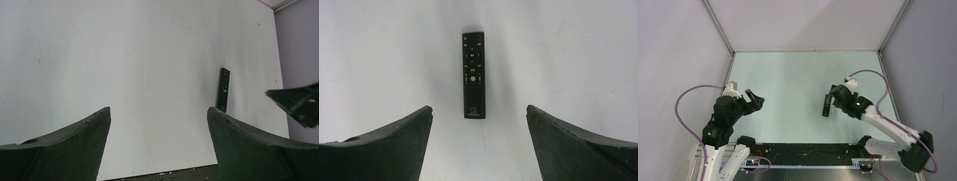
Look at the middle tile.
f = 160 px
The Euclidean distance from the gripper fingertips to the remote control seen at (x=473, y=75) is 0.141 meters.
